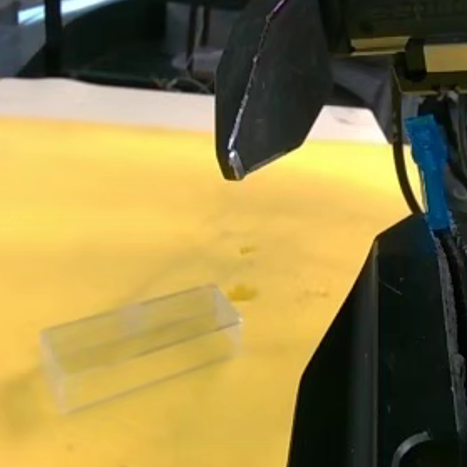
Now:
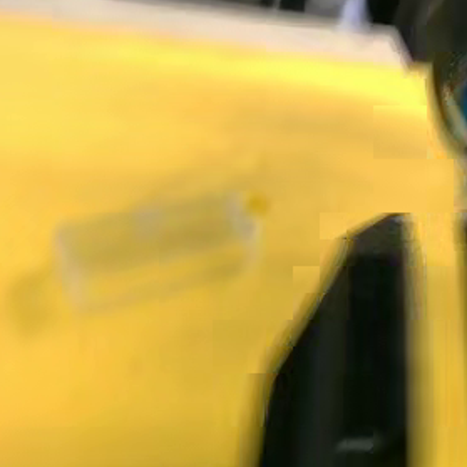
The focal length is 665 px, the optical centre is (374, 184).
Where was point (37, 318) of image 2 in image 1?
[24, 423]
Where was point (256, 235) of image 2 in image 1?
[241, 323]
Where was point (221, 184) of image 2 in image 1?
[206, 273]
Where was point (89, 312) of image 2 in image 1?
[76, 413]
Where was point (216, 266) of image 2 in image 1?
[202, 358]
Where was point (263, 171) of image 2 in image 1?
[247, 257]
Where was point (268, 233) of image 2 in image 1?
[253, 321]
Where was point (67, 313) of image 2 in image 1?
[54, 416]
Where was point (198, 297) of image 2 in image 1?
[184, 391]
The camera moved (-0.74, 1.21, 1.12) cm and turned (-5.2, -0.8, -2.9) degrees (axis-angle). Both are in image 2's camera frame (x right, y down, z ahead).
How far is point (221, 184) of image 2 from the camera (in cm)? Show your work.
In image 1: (206, 273)
Lens distortion: small
With the camera's turn undone = (206, 273) rotated by (5.2, 0.8, 2.9) degrees = (214, 204)
Parallax in y = 204 - 184 = 20 px
Pixels from centre = 204 - 184 = 20 px
Depth = (focal length * move down - pixels from centre * move ahead) / parallax = (665 * 1.21 - 20 * 1.12) / 20 = (804.65 - 22.4) / 20 = 782.25 / 20 = 39.1 cm
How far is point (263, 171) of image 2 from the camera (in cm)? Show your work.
In image 1: (247, 257)
Lens distortion: small
With the camera's turn undone = (247, 257) rotated by (5.2, 0.8, 2.9) degrees = (255, 190)
Parallax in y = 190 - 171 = 19 px
Pixels from centre = 190 - 184 = 6 px
Depth = (focal length * move down - pixels from centre * move ahead) / parallax = (665 * 1.21 - 6 * 1.12) / 19 = (804.65 - 6.72) / 19 = 797.93 / 19 = 42.0 cm
